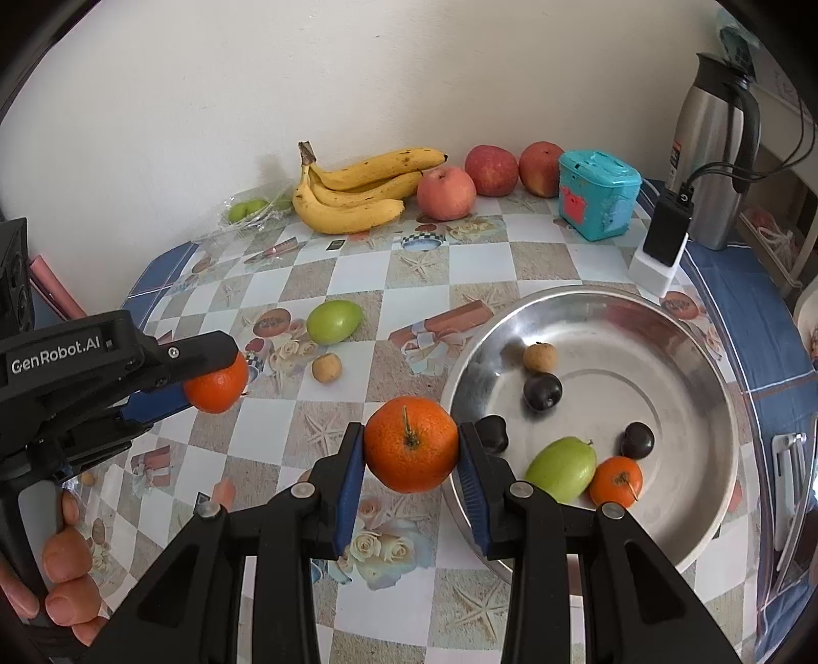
If the arm drove the camera straight at either of the small brown fruit at (541, 356) or the orange at (410, 436) at the same speed, which would leave more time to stop before impact?
the small brown fruit
From the camera's view, the space between the orange at (410, 436) and the small brown fruit at (541, 356) lies on which side of the small brown fruit at (541, 356), left or right?
left
To put the small brown fruit at (541, 356) dead centre, is aiming the camera a bit more to the right the correct fix?
yes
